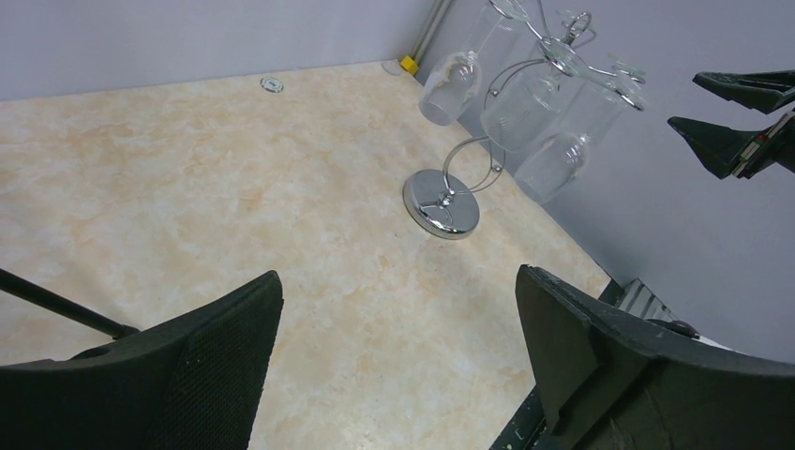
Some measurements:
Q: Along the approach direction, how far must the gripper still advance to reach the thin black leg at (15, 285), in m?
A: 0.077 meters
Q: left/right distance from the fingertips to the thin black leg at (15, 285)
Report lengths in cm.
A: left by 29.0 centimeters
